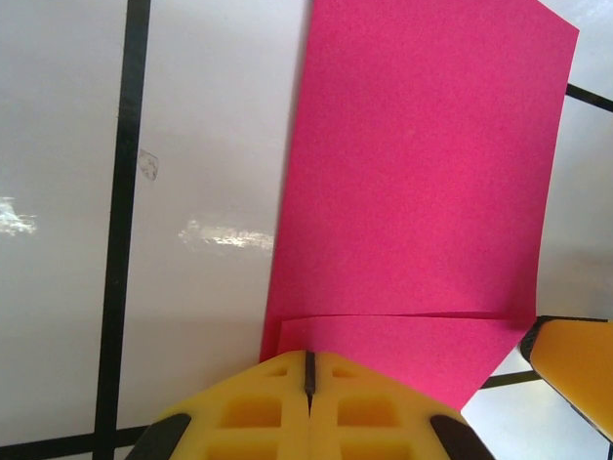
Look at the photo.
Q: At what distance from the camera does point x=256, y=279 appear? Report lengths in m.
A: 0.088 m
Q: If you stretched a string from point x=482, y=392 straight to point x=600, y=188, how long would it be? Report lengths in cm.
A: 8.8 cm
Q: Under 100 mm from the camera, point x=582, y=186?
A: no
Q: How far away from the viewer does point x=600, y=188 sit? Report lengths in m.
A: 0.144 m
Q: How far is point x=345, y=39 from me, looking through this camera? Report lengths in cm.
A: 9.1 cm
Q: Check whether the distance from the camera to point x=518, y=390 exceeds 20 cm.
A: no
